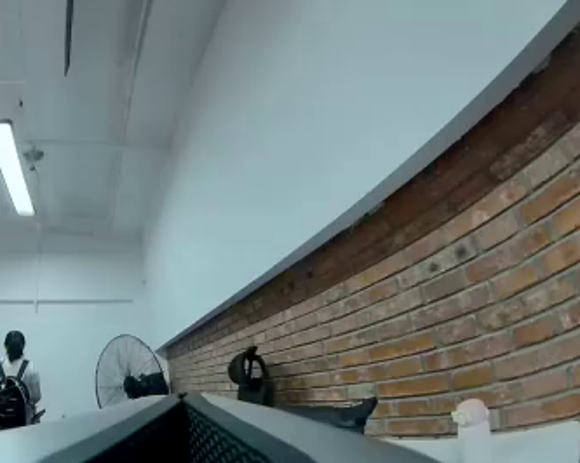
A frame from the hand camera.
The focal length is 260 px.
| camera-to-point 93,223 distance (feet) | 9 |
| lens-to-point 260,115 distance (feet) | 4 |
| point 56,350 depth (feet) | 6 |
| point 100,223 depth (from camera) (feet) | 9 |
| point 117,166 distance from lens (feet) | 7 |
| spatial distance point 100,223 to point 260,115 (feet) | 9 |
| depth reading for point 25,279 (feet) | 6 |
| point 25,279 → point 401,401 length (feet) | 12 |
